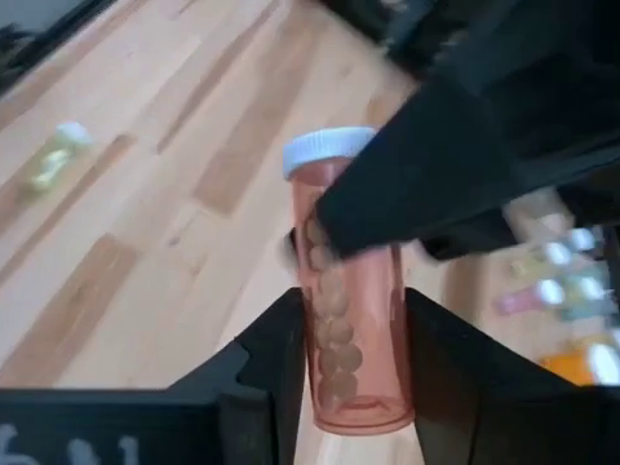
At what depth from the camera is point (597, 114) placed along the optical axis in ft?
0.261

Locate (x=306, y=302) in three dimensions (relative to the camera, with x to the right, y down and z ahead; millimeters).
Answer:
(-1, 16, 94)

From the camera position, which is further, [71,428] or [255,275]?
[255,275]

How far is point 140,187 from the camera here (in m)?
0.397

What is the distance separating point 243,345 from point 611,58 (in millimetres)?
87

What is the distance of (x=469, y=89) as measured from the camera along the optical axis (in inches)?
3.22

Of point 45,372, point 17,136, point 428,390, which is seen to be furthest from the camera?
point 17,136

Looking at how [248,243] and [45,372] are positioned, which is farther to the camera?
[248,243]

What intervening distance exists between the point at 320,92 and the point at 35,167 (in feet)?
1.139

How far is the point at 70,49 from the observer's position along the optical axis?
42.1 centimetres

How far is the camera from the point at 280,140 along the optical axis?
496 mm

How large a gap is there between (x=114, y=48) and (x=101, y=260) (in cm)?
24.0

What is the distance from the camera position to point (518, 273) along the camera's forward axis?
1.677ft

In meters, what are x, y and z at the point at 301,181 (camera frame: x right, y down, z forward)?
(-0.002, -0.011, 0.094)

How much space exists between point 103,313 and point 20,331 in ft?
0.191

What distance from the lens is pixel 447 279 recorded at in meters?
0.518

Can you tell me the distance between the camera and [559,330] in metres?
0.503
